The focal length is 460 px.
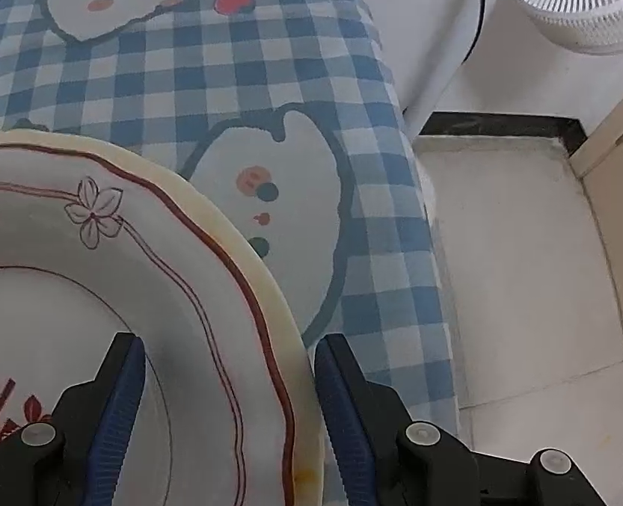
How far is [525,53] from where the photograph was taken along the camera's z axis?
82.9 cm

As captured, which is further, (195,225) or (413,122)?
(413,122)

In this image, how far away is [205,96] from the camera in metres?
0.20

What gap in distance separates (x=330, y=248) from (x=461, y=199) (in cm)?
94.9

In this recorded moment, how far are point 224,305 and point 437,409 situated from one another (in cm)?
9.7

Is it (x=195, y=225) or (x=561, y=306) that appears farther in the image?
(x=561, y=306)

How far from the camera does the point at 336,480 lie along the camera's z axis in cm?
14.7

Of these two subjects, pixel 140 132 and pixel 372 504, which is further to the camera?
pixel 140 132

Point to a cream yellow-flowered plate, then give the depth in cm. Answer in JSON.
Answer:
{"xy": [299, 433], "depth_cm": 10.0}

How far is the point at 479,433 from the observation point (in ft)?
2.87

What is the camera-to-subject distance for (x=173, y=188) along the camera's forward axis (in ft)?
0.38

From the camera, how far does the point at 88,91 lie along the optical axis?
0.19 meters

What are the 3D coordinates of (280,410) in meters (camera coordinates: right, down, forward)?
(-0.006, 0.036, 0.101)

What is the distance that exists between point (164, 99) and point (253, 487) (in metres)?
0.17

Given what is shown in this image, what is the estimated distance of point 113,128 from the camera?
18.3 cm

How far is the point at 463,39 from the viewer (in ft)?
1.81

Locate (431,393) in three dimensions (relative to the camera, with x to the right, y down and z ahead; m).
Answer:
(0.046, 0.052, 0.162)

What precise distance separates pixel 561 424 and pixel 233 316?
1.07 metres
